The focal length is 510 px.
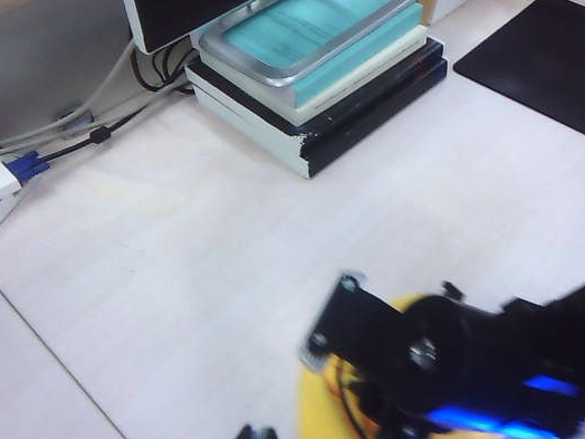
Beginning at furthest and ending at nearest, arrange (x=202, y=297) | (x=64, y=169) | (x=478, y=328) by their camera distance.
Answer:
(x=64, y=169) > (x=202, y=297) > (x=478, y=328)

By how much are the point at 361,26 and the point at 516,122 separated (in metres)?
0.247

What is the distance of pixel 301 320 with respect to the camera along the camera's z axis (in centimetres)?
48.9

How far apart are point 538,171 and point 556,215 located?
70 millimetres

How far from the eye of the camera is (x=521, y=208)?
22.96 inches

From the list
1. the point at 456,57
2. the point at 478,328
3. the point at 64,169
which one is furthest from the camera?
the point at 456,57

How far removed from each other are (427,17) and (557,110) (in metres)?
0.259

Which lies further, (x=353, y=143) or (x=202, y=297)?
(x=353, y=143)

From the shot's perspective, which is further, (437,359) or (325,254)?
(325,254)

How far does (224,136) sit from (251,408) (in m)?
0.353

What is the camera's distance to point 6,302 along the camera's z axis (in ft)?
1.639

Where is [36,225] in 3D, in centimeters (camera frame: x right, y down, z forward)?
(-27.7, 0.6, 56.1)

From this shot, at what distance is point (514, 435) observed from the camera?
0.246 metres

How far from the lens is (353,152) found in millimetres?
642

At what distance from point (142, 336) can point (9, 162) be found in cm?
26.3

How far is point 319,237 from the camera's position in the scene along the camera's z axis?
1.820 feet

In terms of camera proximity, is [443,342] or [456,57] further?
[456,57]

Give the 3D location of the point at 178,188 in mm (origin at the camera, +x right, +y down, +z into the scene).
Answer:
(-134, -37, 599)

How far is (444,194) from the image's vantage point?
596mm

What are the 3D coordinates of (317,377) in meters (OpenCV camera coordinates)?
(0.022, 0.138, 0.441)

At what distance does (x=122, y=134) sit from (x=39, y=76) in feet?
0.363

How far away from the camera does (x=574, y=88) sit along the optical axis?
0.720 metres

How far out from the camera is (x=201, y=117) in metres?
0.680
